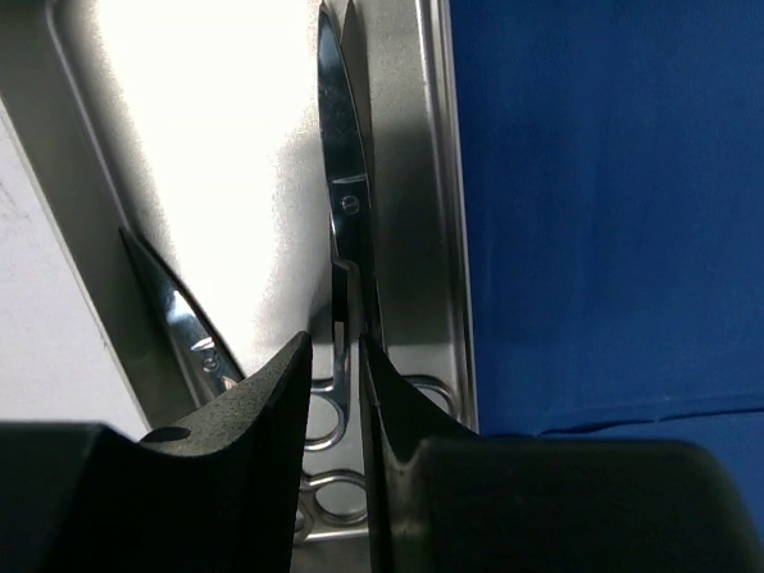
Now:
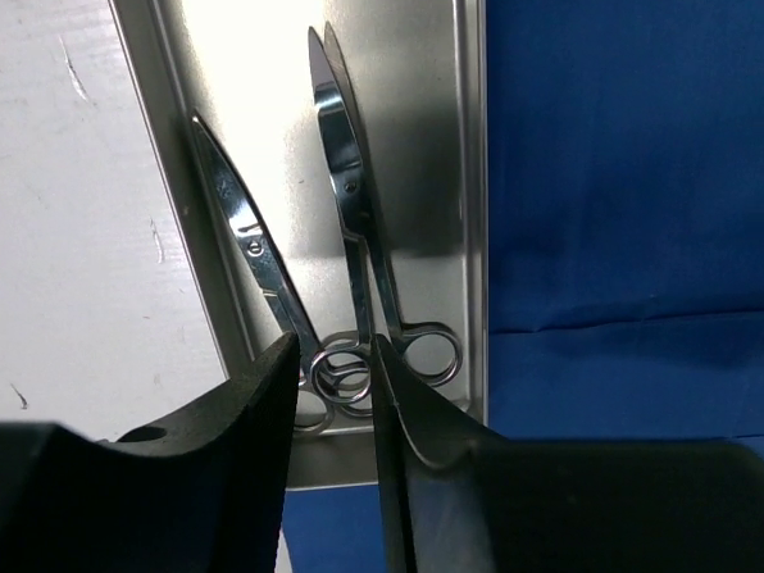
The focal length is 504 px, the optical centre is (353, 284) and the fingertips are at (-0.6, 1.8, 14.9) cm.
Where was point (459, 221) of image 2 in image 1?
[445, 306]
